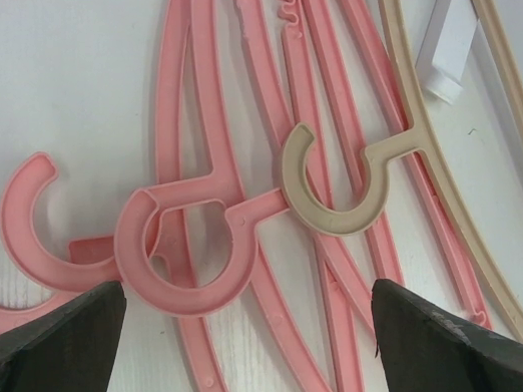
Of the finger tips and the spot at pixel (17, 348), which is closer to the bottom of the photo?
the spot at pixel (17, 348)

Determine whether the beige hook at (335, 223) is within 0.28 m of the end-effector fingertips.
yes

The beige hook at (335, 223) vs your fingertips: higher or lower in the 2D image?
higher

